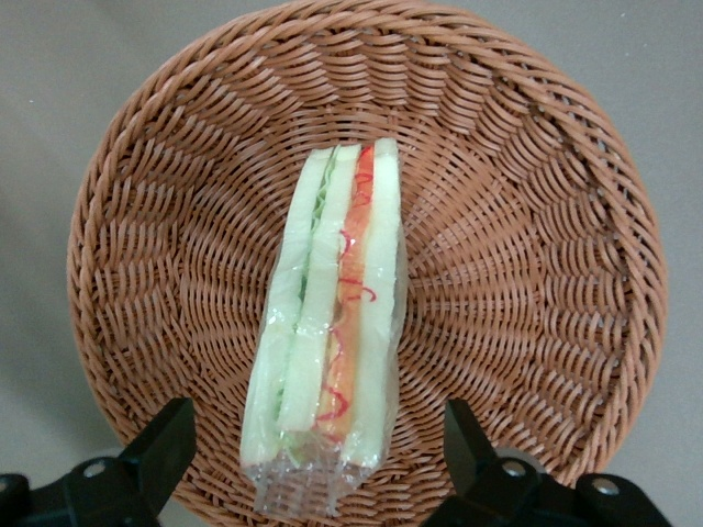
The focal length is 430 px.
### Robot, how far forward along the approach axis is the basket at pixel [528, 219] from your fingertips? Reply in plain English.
Approximately 7.9 centimeters.

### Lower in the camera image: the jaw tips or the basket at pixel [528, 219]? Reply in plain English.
The jaw tips are lower in the camera image.

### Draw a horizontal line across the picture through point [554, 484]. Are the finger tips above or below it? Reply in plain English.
The finger tips appear above point [554, 484] in the picture.

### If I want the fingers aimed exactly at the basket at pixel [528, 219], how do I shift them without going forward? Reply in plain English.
You'd go 10.7 centimeters to the right and 6.7 centimeters up.

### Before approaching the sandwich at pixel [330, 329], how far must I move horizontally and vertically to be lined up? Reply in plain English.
Needs 0.3 centimeters to the right and 3.0 centimeters up to point at the sandwich at pixel [330, 329].

